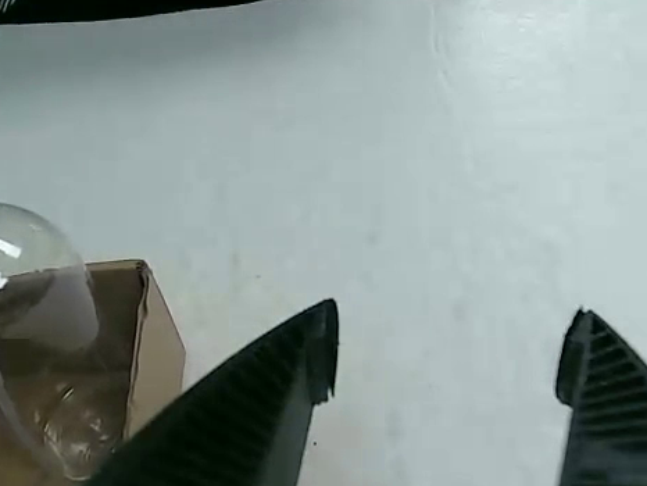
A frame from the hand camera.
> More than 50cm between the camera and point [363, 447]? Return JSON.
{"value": false}
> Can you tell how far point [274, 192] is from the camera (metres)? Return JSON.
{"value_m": 0.308}
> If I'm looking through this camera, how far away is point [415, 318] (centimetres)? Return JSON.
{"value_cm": 24.7}
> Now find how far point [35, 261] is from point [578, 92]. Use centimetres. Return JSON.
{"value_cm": 30.1}
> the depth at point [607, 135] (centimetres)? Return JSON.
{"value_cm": 31.9}
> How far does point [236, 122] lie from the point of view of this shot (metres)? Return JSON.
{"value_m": 0.352}
